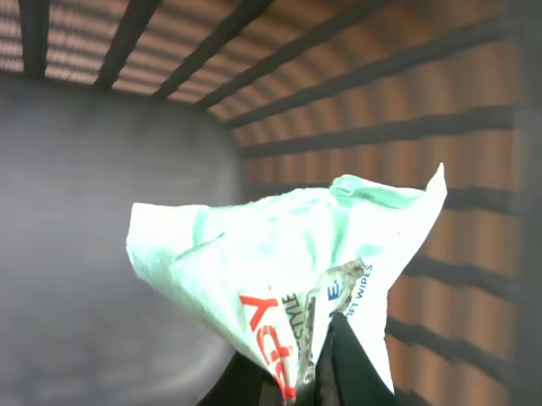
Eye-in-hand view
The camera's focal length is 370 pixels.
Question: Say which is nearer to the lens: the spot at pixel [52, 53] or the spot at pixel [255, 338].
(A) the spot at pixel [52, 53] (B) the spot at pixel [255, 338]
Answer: (B) the spot at pixel [255, 338]

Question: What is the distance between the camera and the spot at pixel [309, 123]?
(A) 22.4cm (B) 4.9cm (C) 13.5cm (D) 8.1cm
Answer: (A) 22.4cm

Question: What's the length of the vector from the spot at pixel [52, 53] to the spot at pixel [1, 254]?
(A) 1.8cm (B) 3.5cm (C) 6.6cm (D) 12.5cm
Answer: (D) 12.5cm

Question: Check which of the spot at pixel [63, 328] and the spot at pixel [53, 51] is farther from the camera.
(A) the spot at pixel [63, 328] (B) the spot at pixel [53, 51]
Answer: (A) the spot at pixel [63, 328]

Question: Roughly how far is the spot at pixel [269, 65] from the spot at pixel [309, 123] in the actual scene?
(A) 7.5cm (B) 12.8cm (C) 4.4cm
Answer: (C) 4.4cm

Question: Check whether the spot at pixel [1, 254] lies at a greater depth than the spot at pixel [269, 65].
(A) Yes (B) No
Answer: (A) Yes

